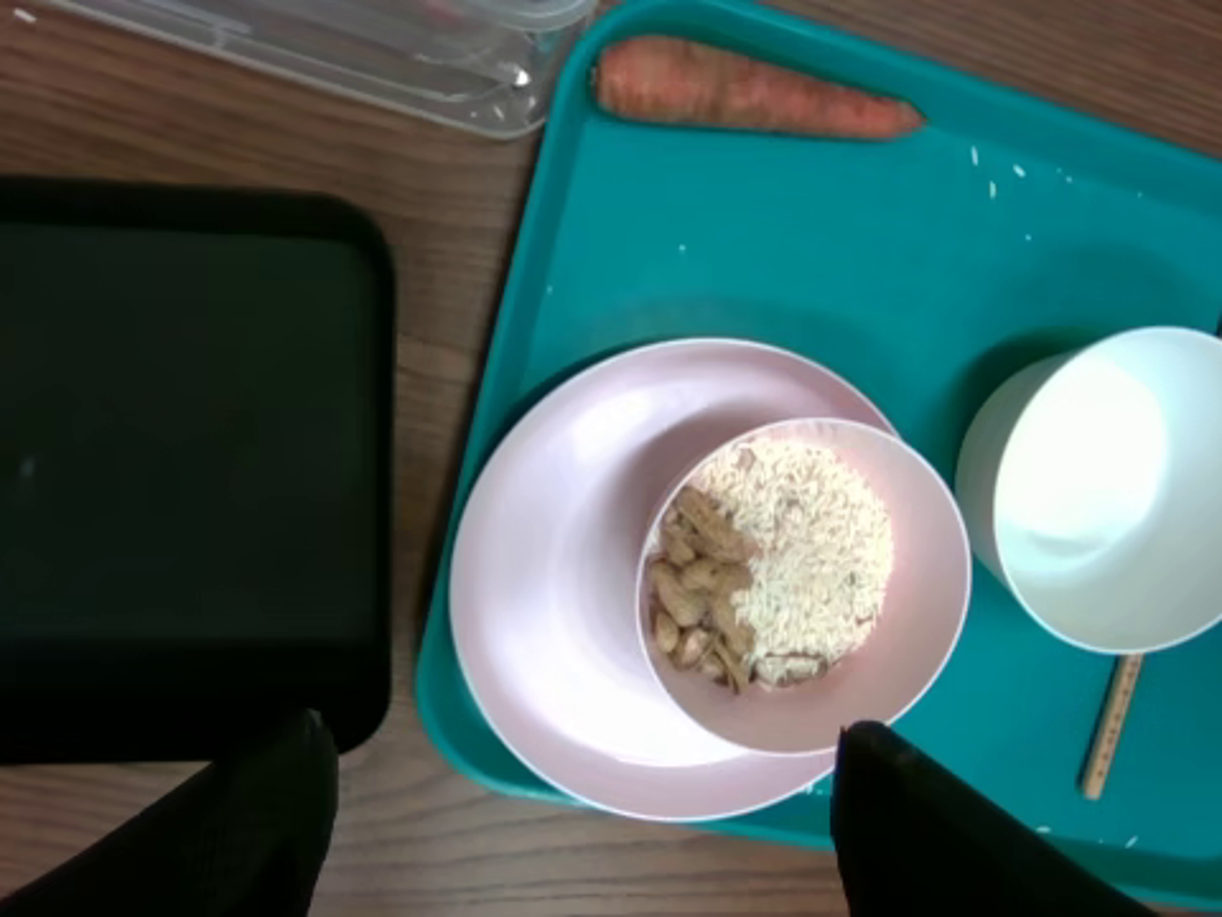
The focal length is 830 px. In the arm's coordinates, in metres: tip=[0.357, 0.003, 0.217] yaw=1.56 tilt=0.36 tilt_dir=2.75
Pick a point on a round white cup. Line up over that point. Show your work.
Round white cup: pixel (1126, 454)
Where the gripper would land: (505, 485)
Offset right in the picture ≈ 0.253 m
Offset up in the picture ≈ 0.009 m
Picture right, in the arm's axes = (cos(yaw), sin(yaw)) = (cos(1.56), sin(1.56)) = (0.011, 1.000)
Picture up, in the arm's axes = (-sin(yaw), cos(yaw)) = (-1.000, 0.011)
Move = offset right · picture right + offset up · picture up = 0.253 · (0.011, 1.000) + 0.009 · (-1.000, 0.011) = (-0.006, 0.253) m
Goal = tip + move = (0.357, 0.003) + (-0.006, 0.253) = (0.351, 0.256) m
Length of the move = √((-0.006)² + 0.253²) = 0.253 m
Lined up to begin with (within 0.02 m)? 0.253 ≥ 0.02, so no
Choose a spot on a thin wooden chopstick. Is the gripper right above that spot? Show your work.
Thin wooden chopstick: pixel (1108, 729)
Where the gripper would land: (505, 485)
Offset right in the picture ≈ 0.262 m
Offset up in the picture ≈ -0.112 m
Picture right, in the arm's axes = (cos(yaw), sin(yaw)) = (cos(1.56), sin(1.56)) = (0.011, 1.000)
Picture up, in the arm's axes = (-sin(yaw), cos(yaw)) = (-1.000, 0.011)
Move = offset right · picture right + offset up · picture up = 0.262 · (0.011, 1.000) + (-0.112) · (-1.000, 0.011) = (0.115, 0.261) m
Goal = tip + move = (0.357, 0.003) + (0.115, 0.261) = (0.472, 0.264) m
Length of the move = √(0.115² + 0.261²) = 0.285 m
Lined up (within 0.02 m)? 0.285 ≥ 0.02, so no
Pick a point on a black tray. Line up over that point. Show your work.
Black tray: pixel (85, 357)
Where the gripper would land: (505, 485)
Offset right in the picture ≈ -0.146 m
Offset up in the picture ≈ 0.043 m
Picture right, in the arm's axes = (cos(yaw), sin(yaw)) = (cos(1.56), sin(1.56)) = (0.011, 1.000)
Picture up, in the arm's axes = (-sin(yaw), cos(yaw)) = (-1.000, 0.011)
Move = offset right · picture right + offset up · picture up = -0.146 · (0.011, 1.000) + 0.043 · (-1.000, 0.011) = (-0.045, -0.146) m
Goal = tip + move = (0.357, 0.003) + (-0.045, -0.146) = (0.312, -0.143) m
Length of the move = √((-0.045)² + (-0.146)²) = 0.153 m
Lined up to begin with (within 0.02 m)? 0.153 ≥ 0.02, so no
